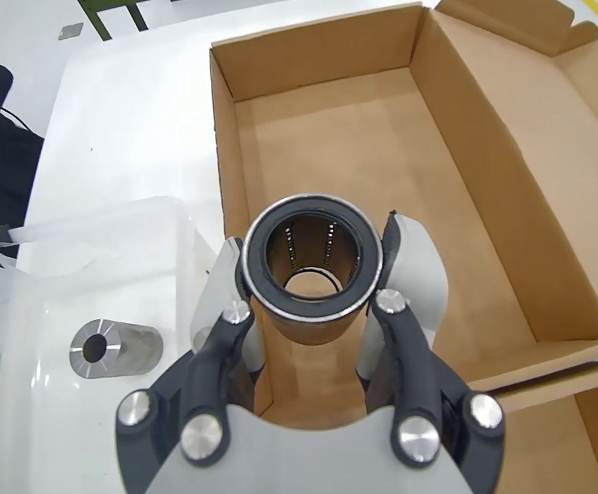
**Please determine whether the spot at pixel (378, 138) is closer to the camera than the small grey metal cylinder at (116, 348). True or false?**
False

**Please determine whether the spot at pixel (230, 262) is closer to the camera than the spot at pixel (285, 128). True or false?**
True

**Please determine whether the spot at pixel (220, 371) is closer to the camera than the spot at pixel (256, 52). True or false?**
True

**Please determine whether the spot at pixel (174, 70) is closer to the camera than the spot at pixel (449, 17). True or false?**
False

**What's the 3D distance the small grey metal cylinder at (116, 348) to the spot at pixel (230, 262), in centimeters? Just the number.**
14.0

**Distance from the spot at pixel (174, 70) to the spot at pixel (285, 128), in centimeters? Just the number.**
18.3

